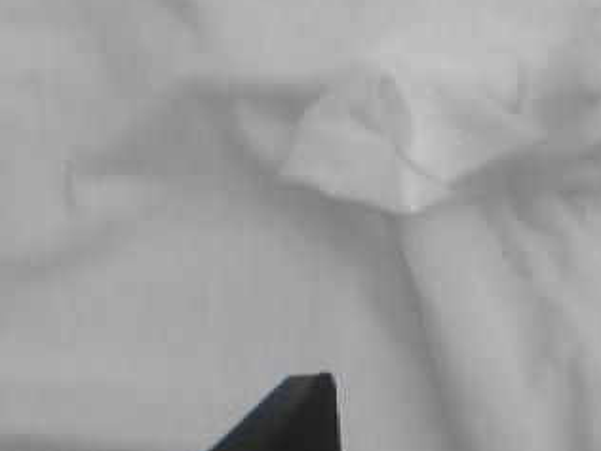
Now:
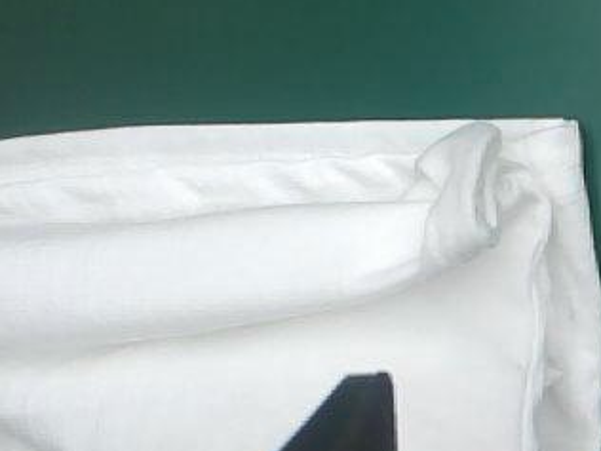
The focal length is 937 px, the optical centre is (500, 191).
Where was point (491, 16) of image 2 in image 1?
out of view
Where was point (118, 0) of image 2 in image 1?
out of view
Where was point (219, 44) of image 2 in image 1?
out of view
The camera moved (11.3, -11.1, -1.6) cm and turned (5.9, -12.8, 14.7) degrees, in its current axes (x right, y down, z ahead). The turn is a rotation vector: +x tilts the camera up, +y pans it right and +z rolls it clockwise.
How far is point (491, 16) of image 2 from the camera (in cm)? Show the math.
Match in image 1: out of view, so can't triangulate
Estimated depth ~ 29.2 cm
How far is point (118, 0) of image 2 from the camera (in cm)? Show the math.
Match in image 1: out of view, so can't triangulate
Estimated depth ~ 33.7 cm
